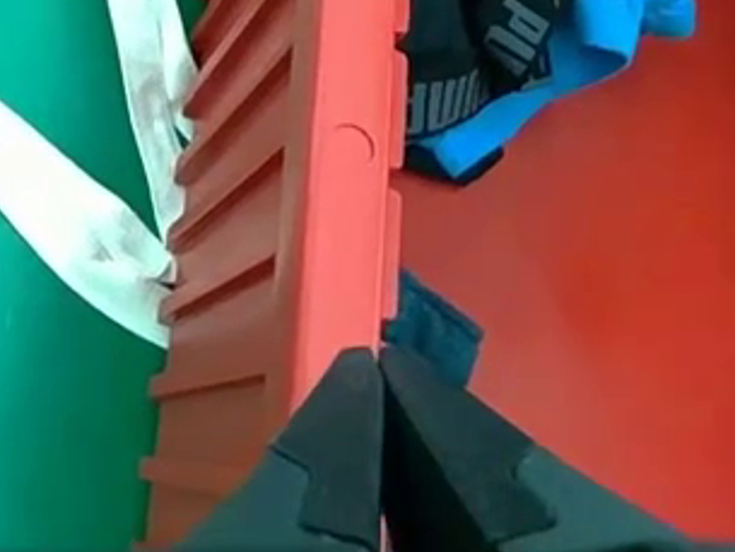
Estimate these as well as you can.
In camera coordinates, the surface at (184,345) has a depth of 30 cm.
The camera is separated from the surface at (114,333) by 32 cm.
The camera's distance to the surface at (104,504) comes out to 30 cm.
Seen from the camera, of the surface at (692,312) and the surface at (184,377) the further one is the surface at (692,312).
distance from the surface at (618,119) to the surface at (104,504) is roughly 36 cm
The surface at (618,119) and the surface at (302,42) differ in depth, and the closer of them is the surface at (302,42).
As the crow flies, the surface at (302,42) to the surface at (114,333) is 20 cm.
